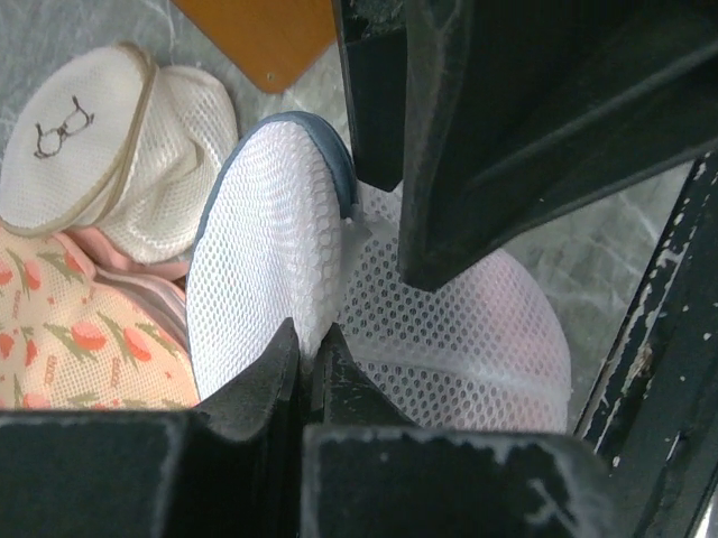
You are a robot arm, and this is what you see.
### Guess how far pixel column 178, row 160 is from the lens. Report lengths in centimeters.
Pixel column 178, row 160 sits 32.2 cm from the camera.

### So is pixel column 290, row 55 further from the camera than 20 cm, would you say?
yes

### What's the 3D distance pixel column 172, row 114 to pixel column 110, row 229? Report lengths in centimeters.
In the real scene, pixel column 172, row 114 and pixel column 110, row 229 are separated by 9.6 cm, point to point.

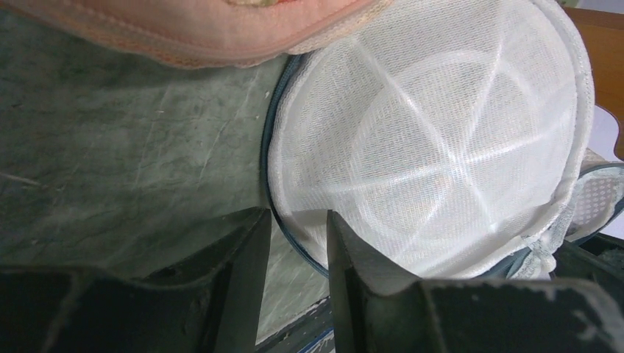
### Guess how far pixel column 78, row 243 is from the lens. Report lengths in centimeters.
Pixel column 78, row 243 sits 9.2 cm from the camera.

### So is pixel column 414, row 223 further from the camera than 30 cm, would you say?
no

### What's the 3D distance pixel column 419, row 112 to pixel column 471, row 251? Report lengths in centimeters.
In the real scene, pixel column 419, row 112 and pixel column 471, row 251 are separated by 8.9 cm, point to point.

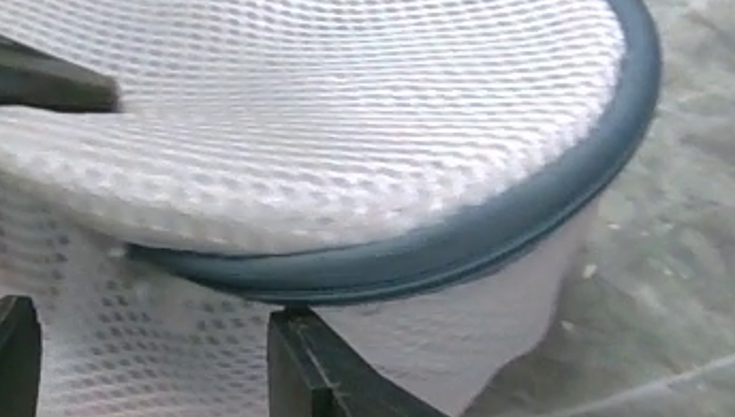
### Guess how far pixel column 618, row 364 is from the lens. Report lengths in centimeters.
Pixel column 618, row 364 sits 28.5 cm from the camera.

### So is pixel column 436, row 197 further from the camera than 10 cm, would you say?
yes

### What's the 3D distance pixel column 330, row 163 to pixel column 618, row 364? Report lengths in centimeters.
In the real scene, pixel column 330, row 163 and pixel column 618, row 364 are separated by 17.2 cm, point to point.

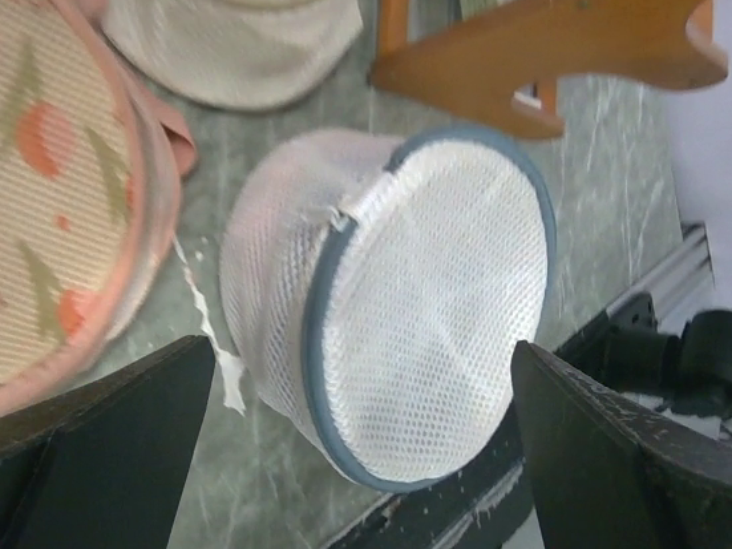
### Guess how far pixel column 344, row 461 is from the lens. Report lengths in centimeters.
Pixel column 344, row 461 sits 22.6 cm from the camera.

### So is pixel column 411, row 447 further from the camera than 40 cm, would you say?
no

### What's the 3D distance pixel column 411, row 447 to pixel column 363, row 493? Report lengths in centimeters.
In the real scene, pixel column 411, row 447 and pixel column 363, row 493 are separated by 14.3 cm, point to point.

